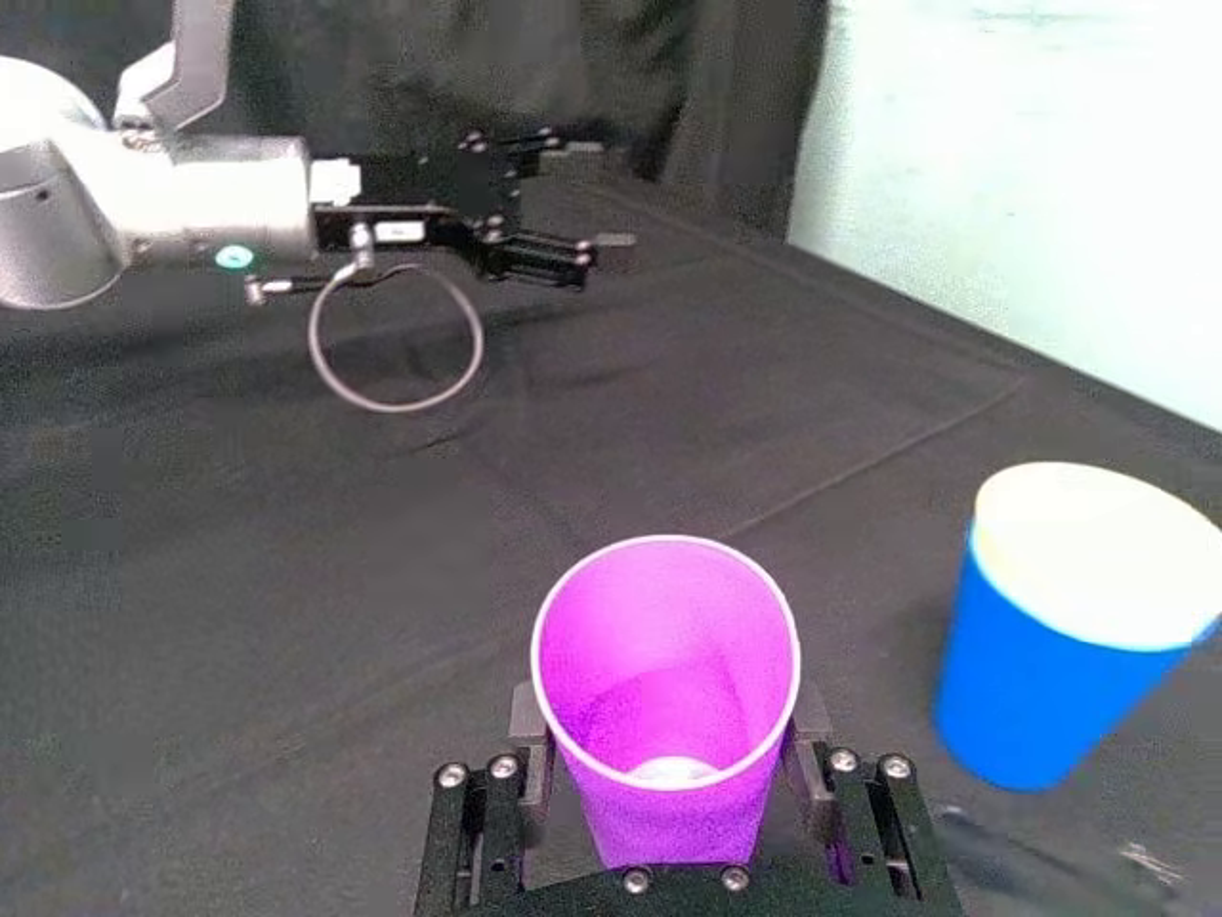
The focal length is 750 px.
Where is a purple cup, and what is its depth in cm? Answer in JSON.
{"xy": [665, 707], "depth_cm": 20.2}
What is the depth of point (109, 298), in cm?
54.7
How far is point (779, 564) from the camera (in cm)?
33.0
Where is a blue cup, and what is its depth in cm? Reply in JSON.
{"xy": [1039, 658], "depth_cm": 20.1}
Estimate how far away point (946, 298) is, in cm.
84.1
